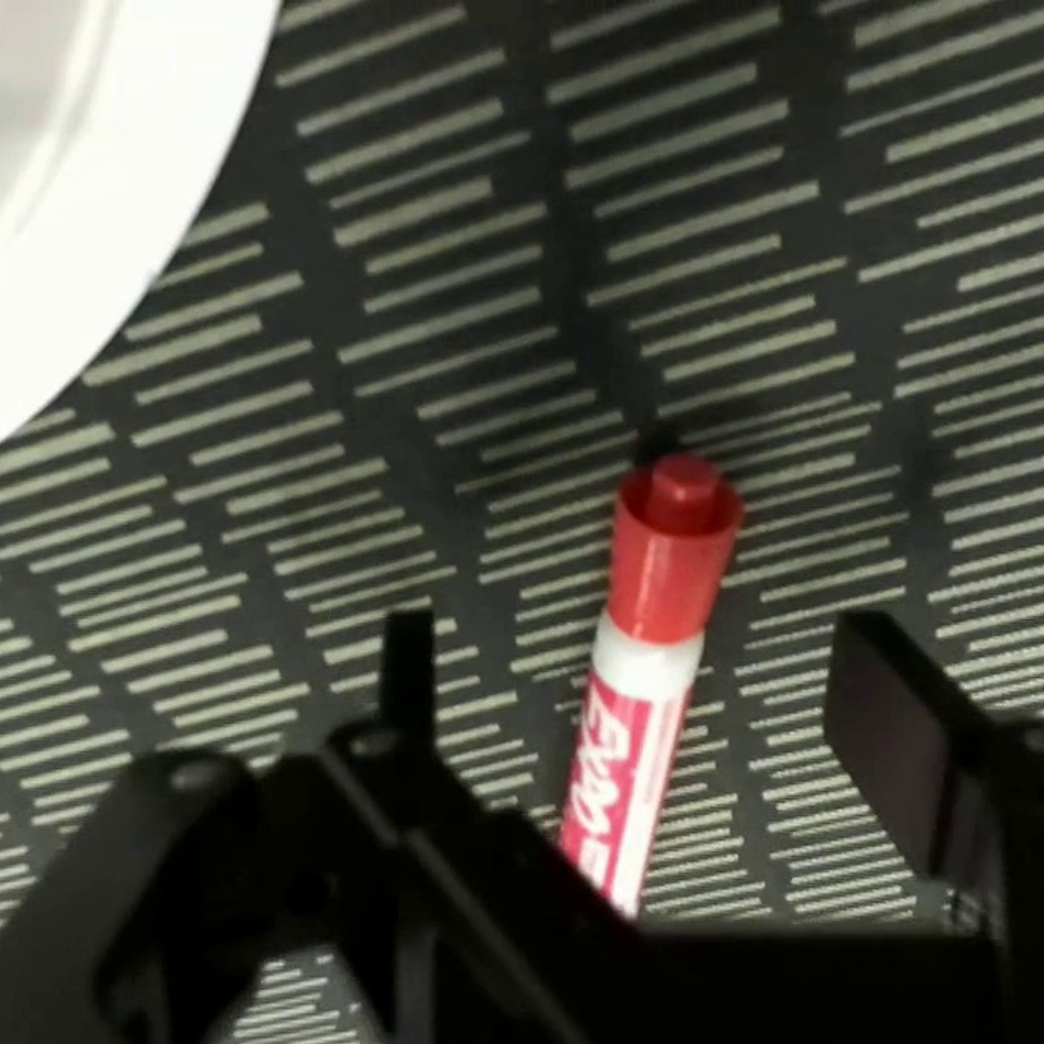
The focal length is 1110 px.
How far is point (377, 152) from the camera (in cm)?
13.5
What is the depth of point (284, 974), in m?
0.261
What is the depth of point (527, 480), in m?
0.168
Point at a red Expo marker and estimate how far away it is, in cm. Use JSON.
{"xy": [642, 691], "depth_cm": 17.5}
